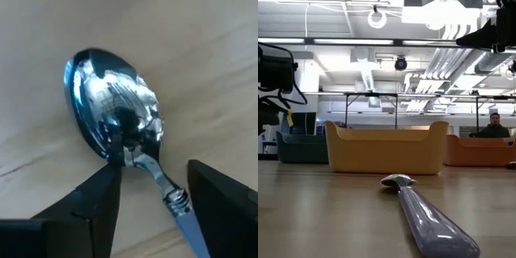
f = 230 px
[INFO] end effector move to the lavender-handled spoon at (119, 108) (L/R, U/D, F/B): left by 0.6 in, up by 1.3 in, back by 0.3 in
